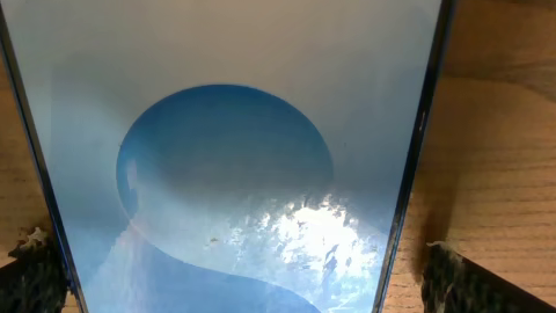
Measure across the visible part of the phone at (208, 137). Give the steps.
True span ~ 7.7 cm
Endpoints: (28, 137), (422, 137)
Apparent span = 422 - 28 = 394 px
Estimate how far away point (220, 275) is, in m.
0.089
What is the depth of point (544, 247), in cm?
9.9
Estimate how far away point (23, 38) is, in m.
0.064
